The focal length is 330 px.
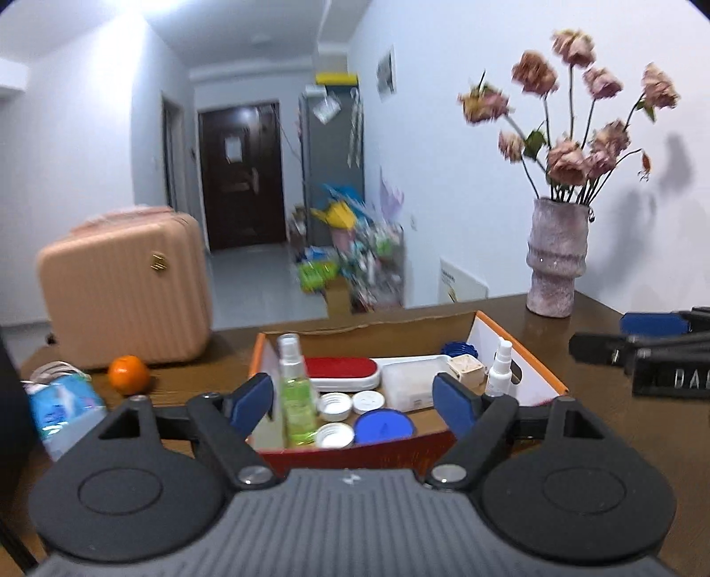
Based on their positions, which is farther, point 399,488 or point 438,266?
point 438,266

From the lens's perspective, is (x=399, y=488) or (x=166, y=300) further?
(x=166, y=300)

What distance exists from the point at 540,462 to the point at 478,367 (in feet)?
1.245

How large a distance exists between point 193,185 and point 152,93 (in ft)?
5.629

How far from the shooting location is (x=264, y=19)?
7.676 ft

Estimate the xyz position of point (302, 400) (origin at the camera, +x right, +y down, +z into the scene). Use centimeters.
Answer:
(-5.1, 10.4, 31.9)

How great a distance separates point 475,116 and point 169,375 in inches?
23.68

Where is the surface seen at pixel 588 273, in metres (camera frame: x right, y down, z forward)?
(0.616, -0.061, 0.707)

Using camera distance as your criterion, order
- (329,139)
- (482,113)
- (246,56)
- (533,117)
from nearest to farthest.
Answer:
(482,113), (533,117), (329,139), (246,56)

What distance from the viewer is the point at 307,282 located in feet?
9.243

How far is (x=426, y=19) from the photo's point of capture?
1.243 m

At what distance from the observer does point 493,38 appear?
840mm

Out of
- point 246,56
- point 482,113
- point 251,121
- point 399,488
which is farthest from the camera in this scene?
point 251,121

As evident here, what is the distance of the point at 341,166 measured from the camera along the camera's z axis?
2.870 m

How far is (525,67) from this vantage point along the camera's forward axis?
1.177 feet

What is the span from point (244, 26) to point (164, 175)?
1790 millimetres

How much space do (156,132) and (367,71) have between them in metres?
2.069

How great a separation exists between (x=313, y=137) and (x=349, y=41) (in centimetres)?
132.7

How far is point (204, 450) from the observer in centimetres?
7.2

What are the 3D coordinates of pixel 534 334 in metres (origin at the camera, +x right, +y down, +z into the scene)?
(0.338, 0.070, 0.551)

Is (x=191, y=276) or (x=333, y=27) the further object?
(x=333, y=27)

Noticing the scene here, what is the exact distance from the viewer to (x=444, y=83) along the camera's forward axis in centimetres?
127.2

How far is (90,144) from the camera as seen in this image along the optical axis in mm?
1844
